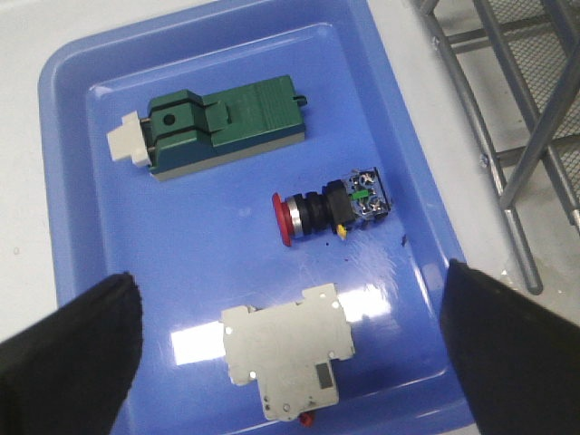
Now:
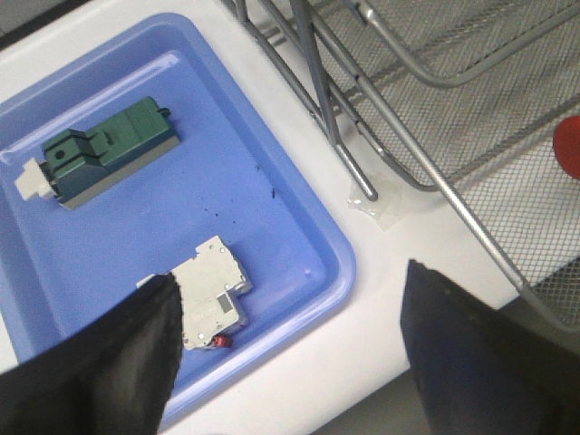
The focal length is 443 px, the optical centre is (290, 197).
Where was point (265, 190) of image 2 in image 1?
[395, 233]
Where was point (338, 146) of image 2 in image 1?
[509, 210]
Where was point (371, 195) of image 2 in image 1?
[534, 286]
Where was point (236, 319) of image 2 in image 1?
[335, 402]
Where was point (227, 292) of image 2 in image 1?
[329, 361]
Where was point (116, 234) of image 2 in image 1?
[204, 228]
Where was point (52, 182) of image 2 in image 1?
[150, 148]
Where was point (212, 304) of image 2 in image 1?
[308, 371]
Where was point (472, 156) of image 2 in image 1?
out of view
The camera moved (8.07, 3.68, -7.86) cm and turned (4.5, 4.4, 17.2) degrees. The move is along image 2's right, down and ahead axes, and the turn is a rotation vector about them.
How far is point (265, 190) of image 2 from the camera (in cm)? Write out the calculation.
In image 1: (395, 233)
Lens distortion: small
Corrected for the turn = (395, 233) rotated by (-4.5, -4.4, -17.2) degrees = (372, 239)
Parallax in x = 372 - 265 = 107 px
Pixels from centre = 372 - 290 = 82 px
Depth = (focal length * move right - pixels from centre * move ahead) / parallax = (443 * 8.07 - 82 * (-7.86)) / 107 = (3575.01 - (-644.52)) / 107 = 4219.53 / 107 = 39.4 cm
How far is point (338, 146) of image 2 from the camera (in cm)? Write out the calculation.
In image 1: (509, 210)
Lens distortion: small
Corrected for the turn = (509, 210) rotated by (-4.5, -4.4, -17.2) degrees = (468, 185)
Parallax in x = 468 - 338 = 130 px
Pixels from centre = 468 - 290 = 178 px
Depth = (focal length * move right - pixels from centre * move ahead) / parallax = (443 * 8.07 - 178 * (-7.86)) / 130 = (3575.01 - (-1399.08)) / 130 = 4974.09 / 130 = 38.3 cm
